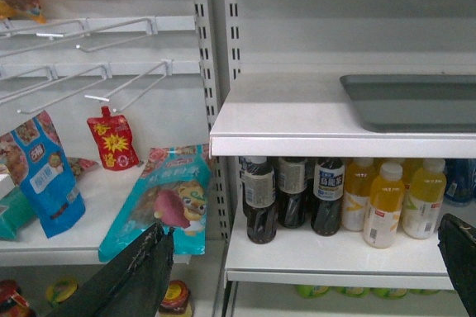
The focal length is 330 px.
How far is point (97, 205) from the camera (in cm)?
74.8
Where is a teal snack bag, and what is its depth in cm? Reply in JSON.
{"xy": [31, 153], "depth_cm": 61.1}
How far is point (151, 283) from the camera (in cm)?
8.8
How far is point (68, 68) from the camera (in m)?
0.795
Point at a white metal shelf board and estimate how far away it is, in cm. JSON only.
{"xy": [282, 113], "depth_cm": 57.4}
